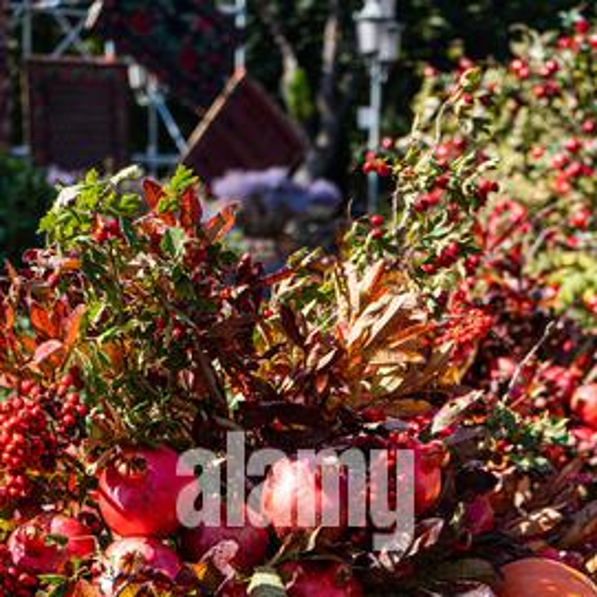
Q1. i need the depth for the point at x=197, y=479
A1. 180.3 cm.

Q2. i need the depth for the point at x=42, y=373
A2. 183.7 cm.

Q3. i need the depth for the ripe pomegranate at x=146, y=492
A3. 177.2 cm.

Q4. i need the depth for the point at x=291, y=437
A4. 181.9 cm.

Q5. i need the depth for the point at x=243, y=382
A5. 183.6 cm.

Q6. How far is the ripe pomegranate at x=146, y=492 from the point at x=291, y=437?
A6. 14.4 cm.

